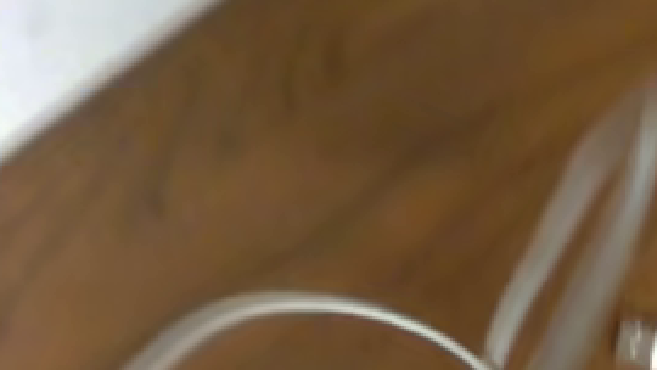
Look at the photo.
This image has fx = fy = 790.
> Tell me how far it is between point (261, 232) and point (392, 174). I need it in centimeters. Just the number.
5.2
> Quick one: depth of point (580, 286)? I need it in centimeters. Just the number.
26.2
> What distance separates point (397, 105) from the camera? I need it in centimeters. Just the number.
30.0
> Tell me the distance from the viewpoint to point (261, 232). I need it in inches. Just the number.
11.6
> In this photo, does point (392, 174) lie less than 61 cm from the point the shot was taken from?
yep
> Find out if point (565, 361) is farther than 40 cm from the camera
nope
